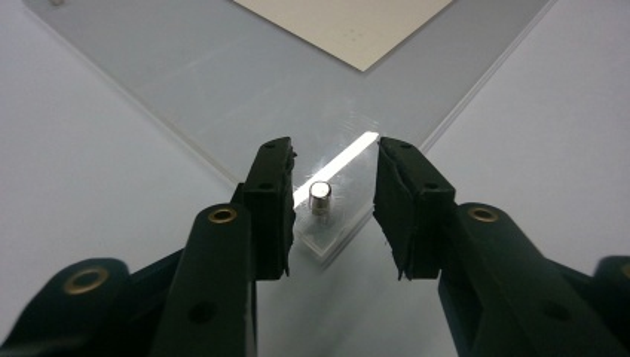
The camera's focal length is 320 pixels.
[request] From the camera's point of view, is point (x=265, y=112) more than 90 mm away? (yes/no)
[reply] Yes
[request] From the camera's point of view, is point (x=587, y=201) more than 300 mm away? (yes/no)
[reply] No
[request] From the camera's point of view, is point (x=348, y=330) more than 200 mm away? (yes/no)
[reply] No
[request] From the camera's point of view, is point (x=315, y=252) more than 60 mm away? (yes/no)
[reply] Yes
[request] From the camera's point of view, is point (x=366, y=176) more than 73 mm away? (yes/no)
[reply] Yes
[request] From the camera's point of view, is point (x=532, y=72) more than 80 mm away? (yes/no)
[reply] Yes
